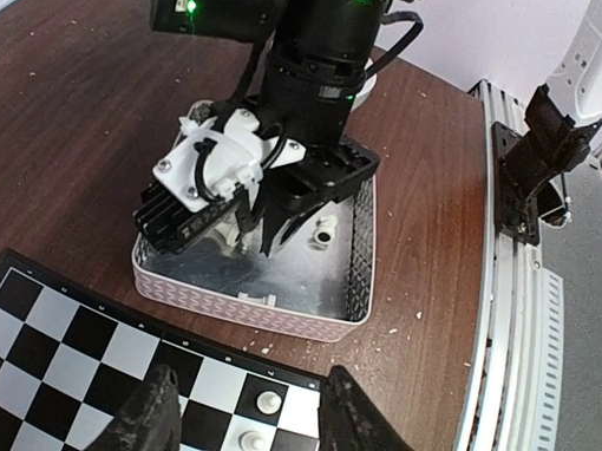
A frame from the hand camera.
How far left/right must the TCP travel to sit in line with the board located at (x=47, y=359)? No need to be exact. left by 137mm
The board — how far ahead of the fingertips along the approach axis? No need to be exact. approx. 95mm
